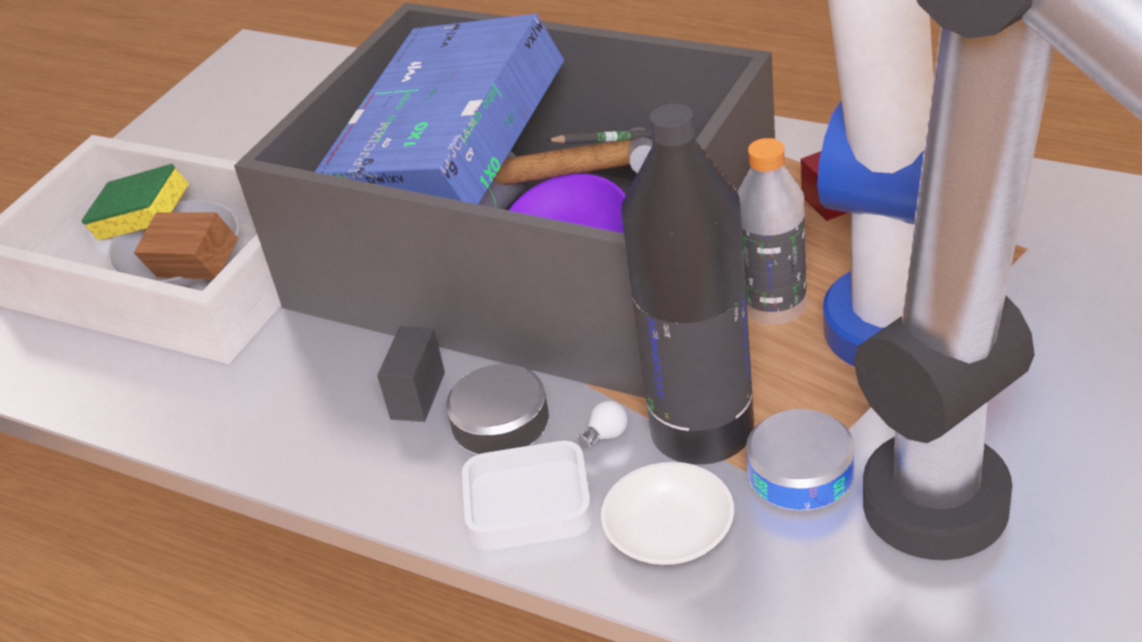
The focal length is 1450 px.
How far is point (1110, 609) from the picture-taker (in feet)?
3.383

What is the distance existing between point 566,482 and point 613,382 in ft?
0.374

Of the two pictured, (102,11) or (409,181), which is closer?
(409,181)

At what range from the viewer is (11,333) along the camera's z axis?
1438mm

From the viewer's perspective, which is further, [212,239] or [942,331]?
[212,239]

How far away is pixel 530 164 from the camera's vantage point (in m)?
1.356

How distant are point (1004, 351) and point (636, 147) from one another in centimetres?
43.8

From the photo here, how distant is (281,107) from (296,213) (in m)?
0.434

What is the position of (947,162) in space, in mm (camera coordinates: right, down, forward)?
(225, -95, 866)

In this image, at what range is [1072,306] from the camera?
1272mm

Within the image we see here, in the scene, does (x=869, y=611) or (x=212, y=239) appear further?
(x=212, y=239)

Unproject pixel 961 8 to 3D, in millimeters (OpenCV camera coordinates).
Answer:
(209, -167, 775)

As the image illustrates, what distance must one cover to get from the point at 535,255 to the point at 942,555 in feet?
1.312

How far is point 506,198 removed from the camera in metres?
1.375

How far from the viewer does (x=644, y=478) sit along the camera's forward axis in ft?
3.804

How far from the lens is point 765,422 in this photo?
1.163 meters

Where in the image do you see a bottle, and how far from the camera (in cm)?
(689, 295), 106.7 cm

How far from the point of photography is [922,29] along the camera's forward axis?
3.320ft
